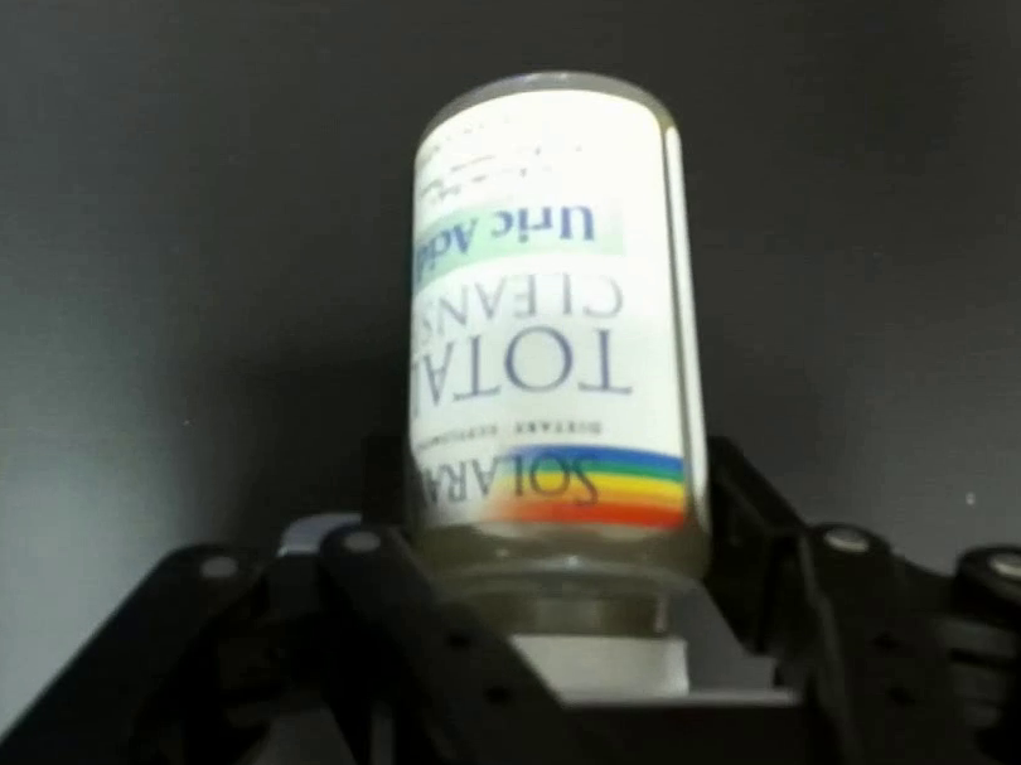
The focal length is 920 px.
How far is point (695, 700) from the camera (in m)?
0.10
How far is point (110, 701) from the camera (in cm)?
9.2
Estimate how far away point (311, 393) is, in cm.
19.3
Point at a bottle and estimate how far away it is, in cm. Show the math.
Pixel: (557, 421)
Endpoints: (411, 388), (699, 384)
Apparent size = √((699 − 411)² + (388 − 384)²) = 288 px
Real size ≈ 4.6 cm
Distance from the camera = focal length × real size ÷ apparent size = 920 × 4.6 ÷ 288 = 14.7 cm
